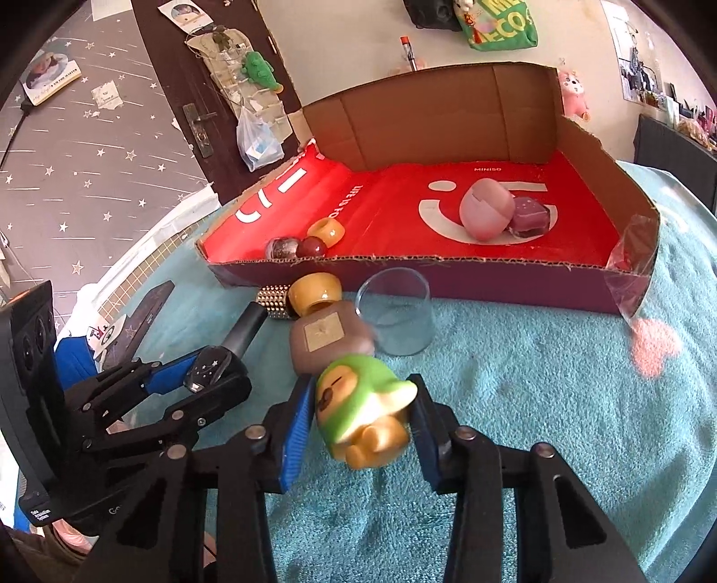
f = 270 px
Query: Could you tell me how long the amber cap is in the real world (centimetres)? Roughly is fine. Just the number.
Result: 4
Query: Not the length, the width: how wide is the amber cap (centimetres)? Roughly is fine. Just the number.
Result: 2
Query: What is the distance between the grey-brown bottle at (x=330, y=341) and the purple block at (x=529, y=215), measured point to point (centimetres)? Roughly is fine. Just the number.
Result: 17
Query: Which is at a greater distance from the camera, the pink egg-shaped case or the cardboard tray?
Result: pink egg-shaped case
